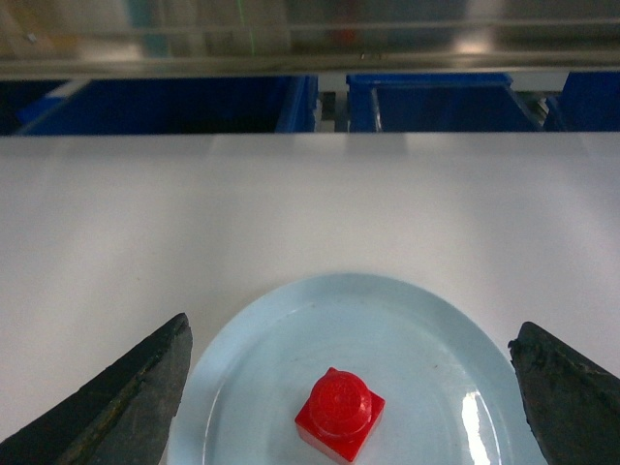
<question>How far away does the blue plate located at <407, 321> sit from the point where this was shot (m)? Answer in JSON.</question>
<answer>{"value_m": 0.248}</answer>
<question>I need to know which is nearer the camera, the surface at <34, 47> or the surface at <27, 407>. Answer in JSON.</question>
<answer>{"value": "surface at <27, 407>"}</answer>
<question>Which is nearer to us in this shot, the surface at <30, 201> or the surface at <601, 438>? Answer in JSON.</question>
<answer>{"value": "surface at <601, 438>"}</answer>
